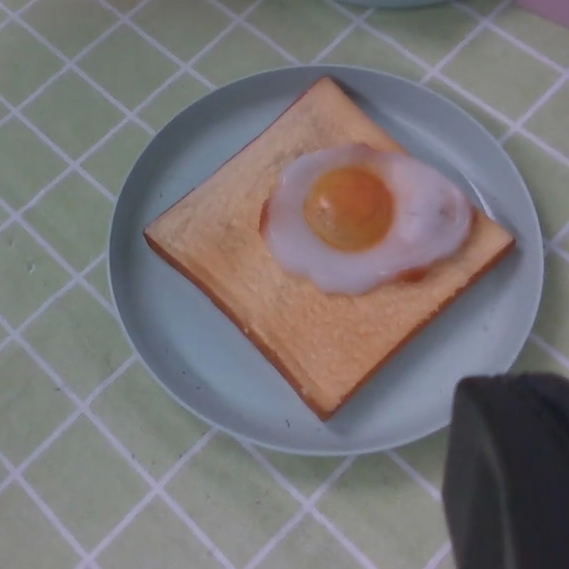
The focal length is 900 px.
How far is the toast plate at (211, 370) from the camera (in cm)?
40.6
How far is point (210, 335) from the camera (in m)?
0.402
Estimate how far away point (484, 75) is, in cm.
44.3
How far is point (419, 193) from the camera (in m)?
0.390
